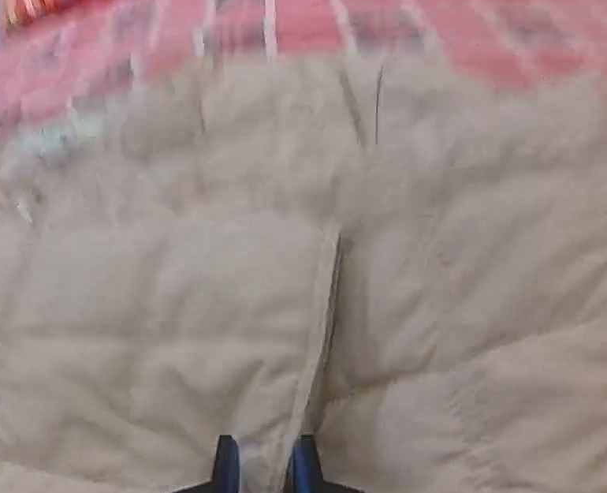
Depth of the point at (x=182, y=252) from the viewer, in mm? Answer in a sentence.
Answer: The distance between the camera and the point at (x=182, y=252) comes out to 178mm.
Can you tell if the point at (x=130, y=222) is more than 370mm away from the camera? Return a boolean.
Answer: false
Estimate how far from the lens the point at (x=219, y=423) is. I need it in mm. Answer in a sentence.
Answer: From where the picture was taken, the point at (x=219, y=423) is about 138mm away.
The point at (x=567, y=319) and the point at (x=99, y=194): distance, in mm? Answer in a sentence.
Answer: The point at (x=567, y=319) and the point at (x=99, y=194) sit about 211mm from each other.
